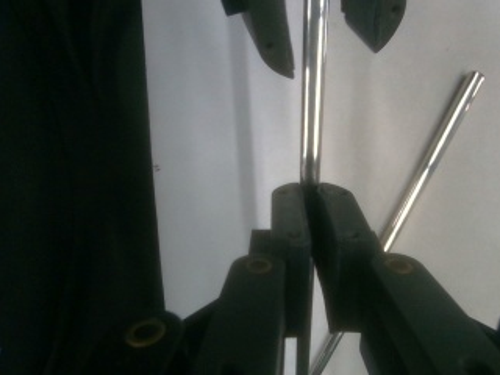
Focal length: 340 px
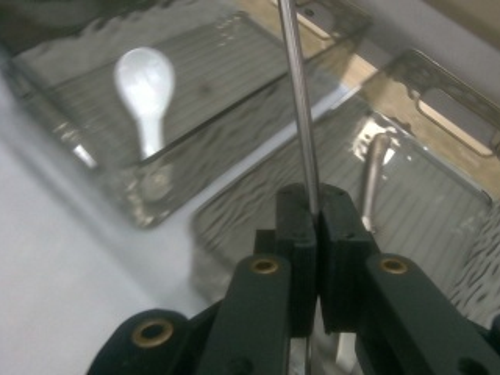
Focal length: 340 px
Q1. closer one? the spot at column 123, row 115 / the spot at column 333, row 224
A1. The spot at column 333, row 224.

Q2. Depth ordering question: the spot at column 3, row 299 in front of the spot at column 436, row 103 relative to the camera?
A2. Yes.

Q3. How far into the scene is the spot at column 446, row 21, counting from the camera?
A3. Approximately 132.3 cm.

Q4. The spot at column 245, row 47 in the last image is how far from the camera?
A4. Approximately 36.0 cm.

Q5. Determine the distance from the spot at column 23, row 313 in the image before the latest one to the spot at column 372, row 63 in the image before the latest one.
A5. Approximately 22.8 cm.

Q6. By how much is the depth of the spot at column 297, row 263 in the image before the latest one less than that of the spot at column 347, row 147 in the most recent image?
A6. 24.0 cm.

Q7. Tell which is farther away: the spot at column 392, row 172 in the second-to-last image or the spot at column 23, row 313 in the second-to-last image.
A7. The spot at column 23, row 313 in the second-to-last image.

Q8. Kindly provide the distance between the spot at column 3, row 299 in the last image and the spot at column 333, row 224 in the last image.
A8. Approximately 20.3 cm.

